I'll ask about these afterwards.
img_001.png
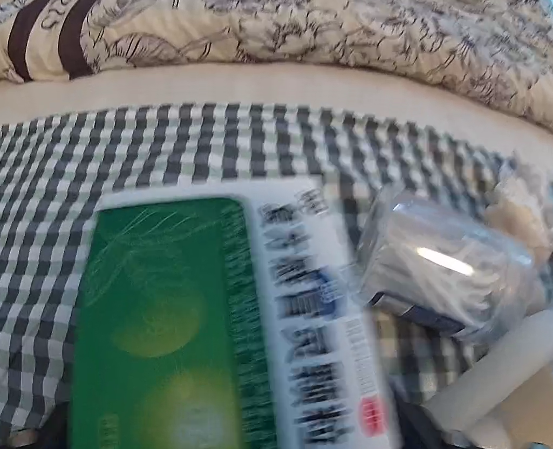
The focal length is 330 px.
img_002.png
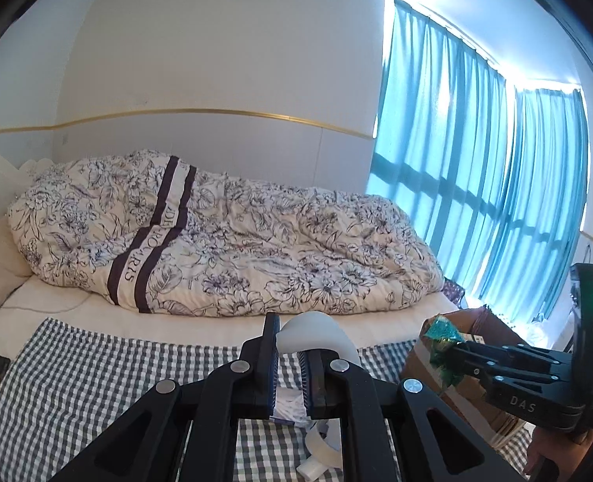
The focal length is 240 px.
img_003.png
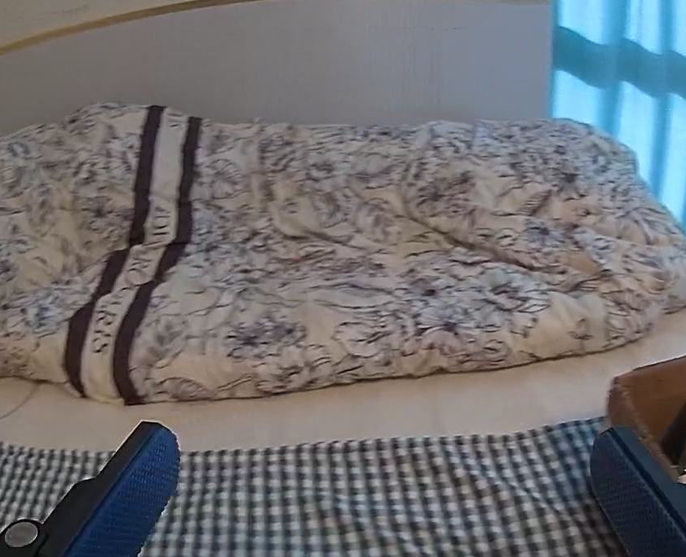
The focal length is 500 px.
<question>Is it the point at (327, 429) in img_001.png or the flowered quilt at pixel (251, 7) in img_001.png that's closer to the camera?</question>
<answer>The point at (327, 429) in img_001.png.</answer>
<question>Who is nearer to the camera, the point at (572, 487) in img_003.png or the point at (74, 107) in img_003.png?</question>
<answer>The point at (572, 487) in img_003.png.</answer>
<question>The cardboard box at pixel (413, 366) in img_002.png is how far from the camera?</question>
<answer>Approx. 379 mm.</answer>
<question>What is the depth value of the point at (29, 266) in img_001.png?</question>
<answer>Approx. 158 mm.</answer>
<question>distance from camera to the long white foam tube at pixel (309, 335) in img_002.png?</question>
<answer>Approx. 89 mm.</answer>
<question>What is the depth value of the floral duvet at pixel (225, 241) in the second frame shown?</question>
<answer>Approx. 774 mm.</answer>
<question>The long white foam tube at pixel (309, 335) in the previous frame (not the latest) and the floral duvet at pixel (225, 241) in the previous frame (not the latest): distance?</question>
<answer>Approx. 726 mm.</answer>
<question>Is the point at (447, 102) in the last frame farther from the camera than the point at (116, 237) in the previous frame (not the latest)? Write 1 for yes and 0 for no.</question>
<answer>1</answer>
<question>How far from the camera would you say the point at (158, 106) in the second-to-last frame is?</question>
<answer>Approx. 1004 mm.</answer>
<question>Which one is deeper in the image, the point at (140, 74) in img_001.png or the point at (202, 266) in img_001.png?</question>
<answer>The point at (140, 74) in img_001.png.</answer>
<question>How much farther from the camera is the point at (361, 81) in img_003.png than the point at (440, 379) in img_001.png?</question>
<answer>1131 mm.</answer>
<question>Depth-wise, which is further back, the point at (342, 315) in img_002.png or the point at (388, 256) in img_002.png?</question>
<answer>The point at (388, 256) in img_002.png.</answer>
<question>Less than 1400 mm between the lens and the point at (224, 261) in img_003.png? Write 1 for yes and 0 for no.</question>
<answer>1</answer>
